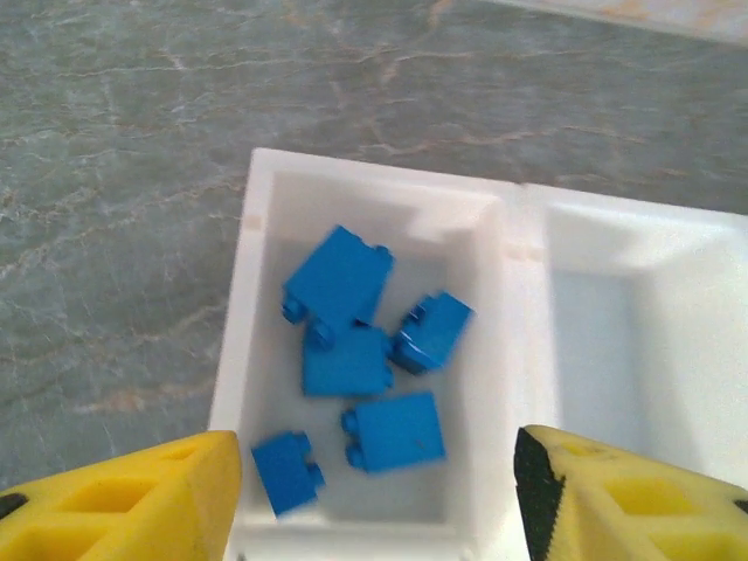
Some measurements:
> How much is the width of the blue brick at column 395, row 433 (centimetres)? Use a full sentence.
The real-world width of the blue brick at column 395, row 433 is close to 4.2 centimetres.
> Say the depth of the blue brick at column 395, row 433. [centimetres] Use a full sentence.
The camera is separated from the blue brick at column 395, row 433 by 21.1 centimetres.
